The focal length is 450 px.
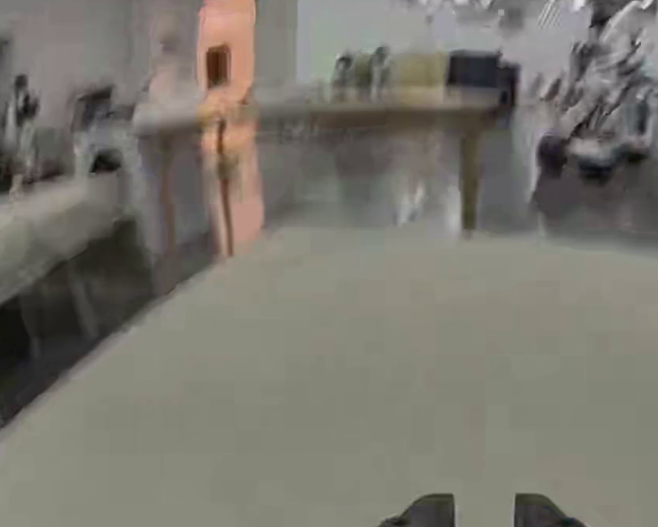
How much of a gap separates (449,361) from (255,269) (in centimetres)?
57.7

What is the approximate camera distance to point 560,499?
1.171ft

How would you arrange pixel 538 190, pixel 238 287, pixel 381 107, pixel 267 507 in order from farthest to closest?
pixel 538 190 → pixel 381 107 → pixel 238 287 → pixel 267 507

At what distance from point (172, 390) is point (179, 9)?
26.727 feet

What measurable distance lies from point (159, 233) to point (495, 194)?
8.446 ft

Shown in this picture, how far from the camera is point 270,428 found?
1.799 feet

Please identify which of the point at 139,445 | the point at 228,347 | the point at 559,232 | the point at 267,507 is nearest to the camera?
the point at 267,507

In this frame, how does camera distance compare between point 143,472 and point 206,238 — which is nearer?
point 143,472

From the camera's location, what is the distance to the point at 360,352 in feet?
2.22

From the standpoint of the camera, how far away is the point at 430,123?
1728 millimetres

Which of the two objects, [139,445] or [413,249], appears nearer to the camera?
[139,445]

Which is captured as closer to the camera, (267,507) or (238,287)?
(267,507)

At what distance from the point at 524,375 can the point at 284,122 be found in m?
1.64

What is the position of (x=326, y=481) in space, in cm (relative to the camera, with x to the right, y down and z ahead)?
(-1.4, 23.3, 45.2)

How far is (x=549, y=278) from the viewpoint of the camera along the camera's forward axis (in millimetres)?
832

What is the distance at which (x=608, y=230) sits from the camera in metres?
2.43

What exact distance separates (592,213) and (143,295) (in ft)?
9.43

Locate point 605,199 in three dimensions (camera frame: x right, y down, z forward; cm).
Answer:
(218.0, -57.0, 308.2)

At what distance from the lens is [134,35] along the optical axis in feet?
21.28

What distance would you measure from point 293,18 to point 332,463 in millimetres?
7099

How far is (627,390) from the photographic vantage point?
0.48 m

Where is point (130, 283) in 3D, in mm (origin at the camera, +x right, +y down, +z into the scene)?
(-891, 69, 1911)

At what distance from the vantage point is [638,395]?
46.7 cm
